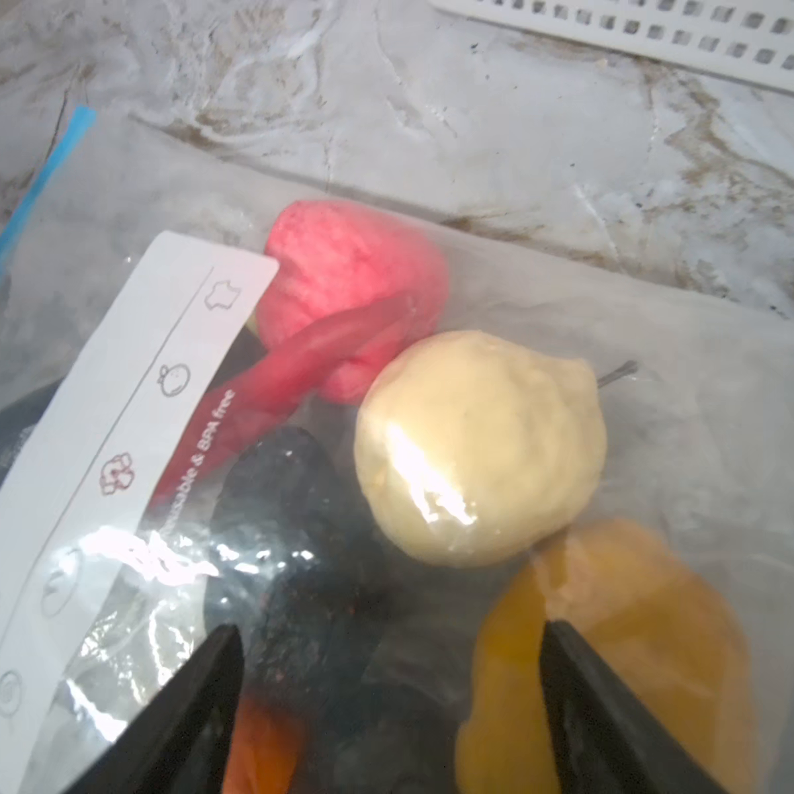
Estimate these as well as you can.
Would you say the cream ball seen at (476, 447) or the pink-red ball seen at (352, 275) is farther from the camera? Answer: the pink-red ball
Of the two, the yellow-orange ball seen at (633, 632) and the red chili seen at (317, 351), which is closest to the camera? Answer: the yellow-orange ball
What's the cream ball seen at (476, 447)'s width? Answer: 7.0 cm
